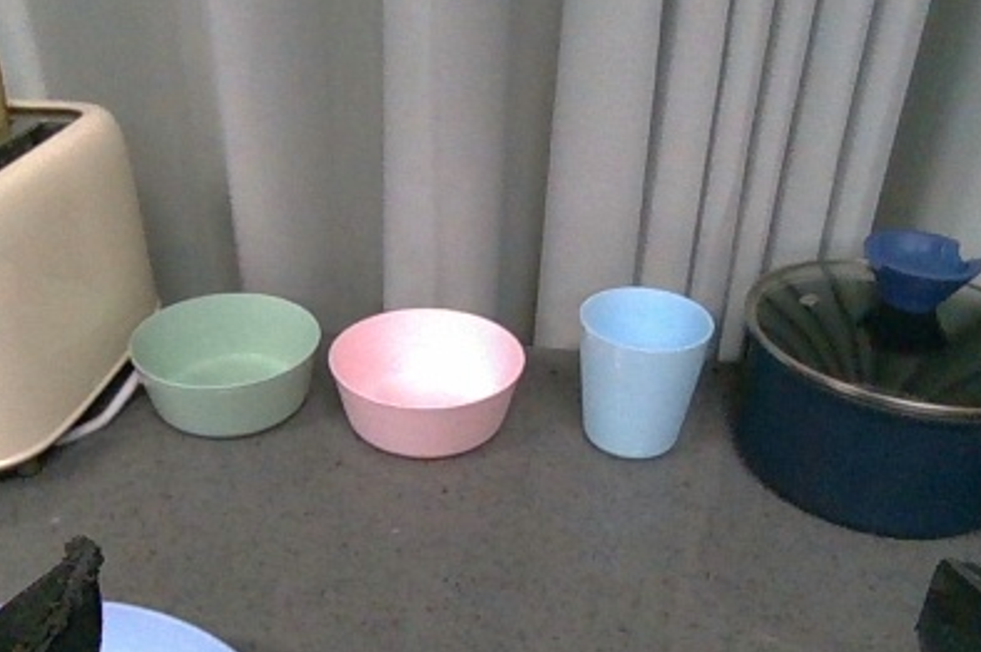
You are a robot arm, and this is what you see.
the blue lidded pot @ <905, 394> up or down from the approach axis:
down
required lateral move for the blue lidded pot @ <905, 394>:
right
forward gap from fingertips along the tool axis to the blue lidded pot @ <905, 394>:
33.4 cm
